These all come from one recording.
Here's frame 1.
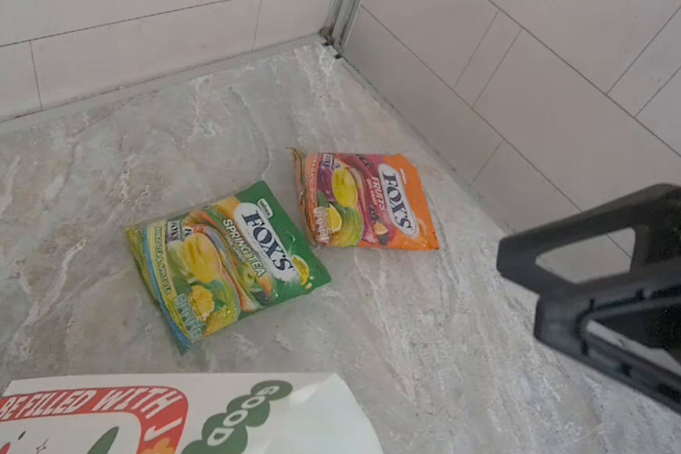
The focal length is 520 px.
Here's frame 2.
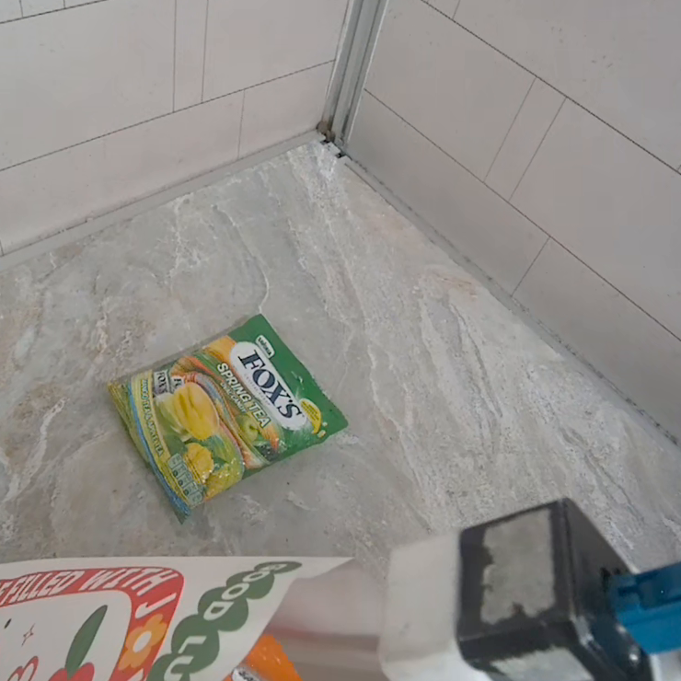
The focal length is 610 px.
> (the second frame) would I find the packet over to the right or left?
left
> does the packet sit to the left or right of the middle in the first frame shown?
left
